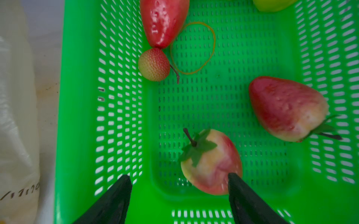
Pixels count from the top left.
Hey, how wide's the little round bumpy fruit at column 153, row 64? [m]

Just about 0.036 meters.

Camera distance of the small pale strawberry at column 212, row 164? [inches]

The depth is 4.9 inches.

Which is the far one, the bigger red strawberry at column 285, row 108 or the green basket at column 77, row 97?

The bigger red strawberry is farther.

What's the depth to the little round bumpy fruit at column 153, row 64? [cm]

It's about 14.6 centimeters away.

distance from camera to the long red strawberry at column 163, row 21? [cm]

Maybe 14.5 centimeters.

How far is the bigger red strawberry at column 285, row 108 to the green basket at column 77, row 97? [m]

Around 0.182 meters, point to point.

